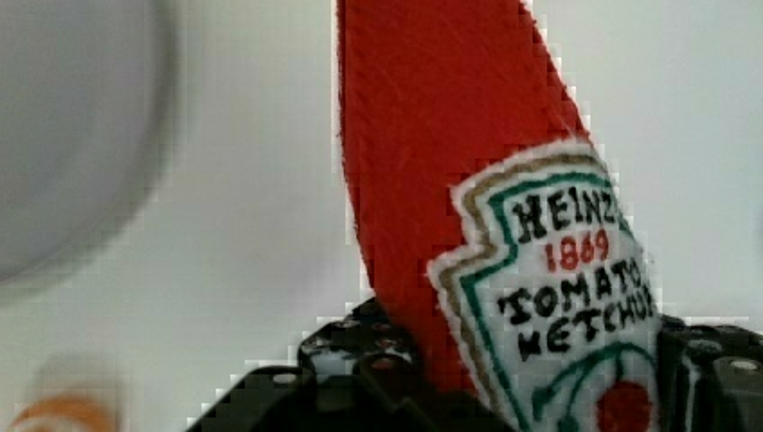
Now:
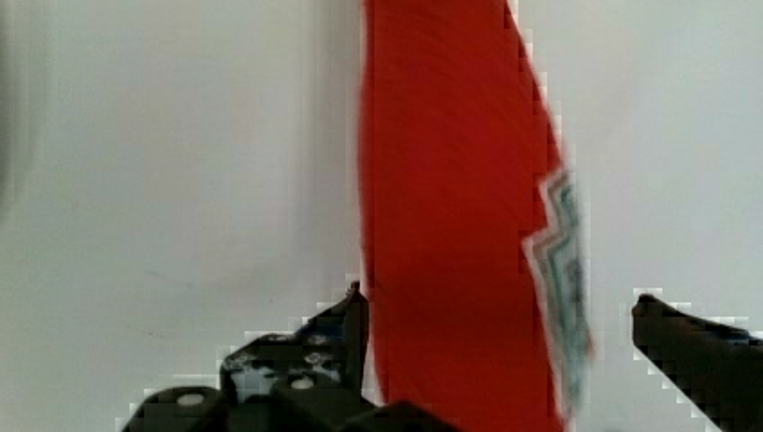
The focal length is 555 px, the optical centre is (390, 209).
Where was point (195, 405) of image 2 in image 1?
on the gripper
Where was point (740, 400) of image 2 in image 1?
on the gripper
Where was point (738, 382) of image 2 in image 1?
on the gripper
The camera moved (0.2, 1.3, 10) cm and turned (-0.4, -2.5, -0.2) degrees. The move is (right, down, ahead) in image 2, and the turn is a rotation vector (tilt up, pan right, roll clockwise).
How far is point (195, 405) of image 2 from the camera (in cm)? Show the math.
Same point in image 1: it moves with the camera, so can't triangulate
Depth by eye ≈ 9.4 cm
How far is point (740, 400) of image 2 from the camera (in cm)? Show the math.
Same point in image 1: it moves with the camera, so can't triangulate
Depth by eye ≈ 11.9 cm
